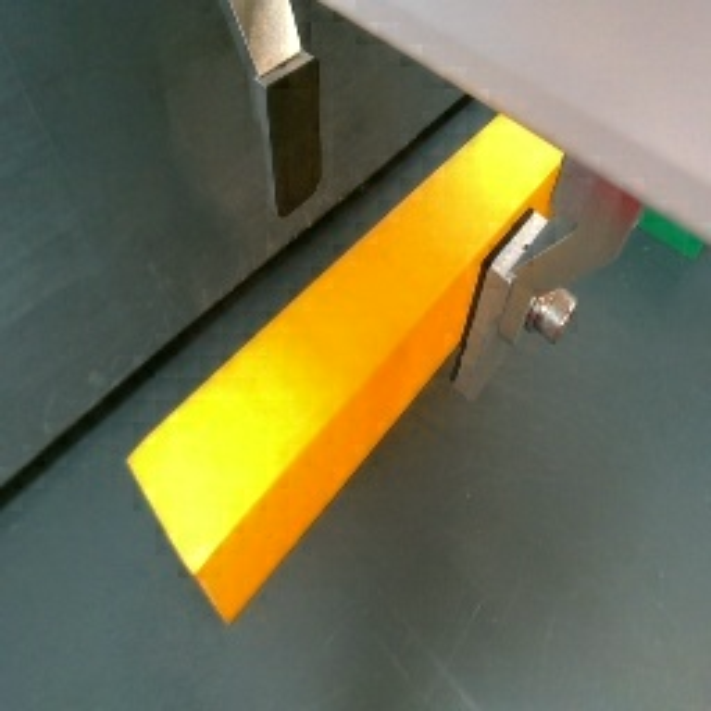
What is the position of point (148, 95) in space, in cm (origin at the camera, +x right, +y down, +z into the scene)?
(-8.3, -8.3, 18.1)

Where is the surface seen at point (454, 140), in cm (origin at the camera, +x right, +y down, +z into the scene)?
(6.6, -10.1, 26.6)

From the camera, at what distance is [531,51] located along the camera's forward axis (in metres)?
0.06

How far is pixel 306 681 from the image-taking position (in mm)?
129

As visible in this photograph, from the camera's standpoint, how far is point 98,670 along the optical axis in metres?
0.13

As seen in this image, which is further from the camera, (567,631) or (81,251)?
(81,251)

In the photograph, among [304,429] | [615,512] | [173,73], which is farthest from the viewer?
[173,73]

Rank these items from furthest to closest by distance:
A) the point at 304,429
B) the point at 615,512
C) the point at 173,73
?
the point at 173,73
the point at 615,512
the point at 304,429

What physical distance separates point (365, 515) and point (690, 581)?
0.345ft

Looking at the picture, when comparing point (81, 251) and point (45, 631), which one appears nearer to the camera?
point (45, 631)

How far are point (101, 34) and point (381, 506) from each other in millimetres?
176

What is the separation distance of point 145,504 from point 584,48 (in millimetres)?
163

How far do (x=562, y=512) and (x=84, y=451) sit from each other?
18.1 centimetres

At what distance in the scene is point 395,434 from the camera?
16.9cm

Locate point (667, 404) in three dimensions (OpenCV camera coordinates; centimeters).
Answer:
(12.6, 1.3, 17.0)

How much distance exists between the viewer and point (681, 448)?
16.0 centimetres

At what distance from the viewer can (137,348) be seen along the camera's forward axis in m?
0.18

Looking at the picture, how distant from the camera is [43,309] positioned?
0.533 ft

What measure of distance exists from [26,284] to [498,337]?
16.7 cm

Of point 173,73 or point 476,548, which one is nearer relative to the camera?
point 476,548

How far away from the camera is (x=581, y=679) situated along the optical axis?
4.97 inches

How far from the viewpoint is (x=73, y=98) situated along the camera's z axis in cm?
16.7

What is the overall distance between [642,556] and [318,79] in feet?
0.52
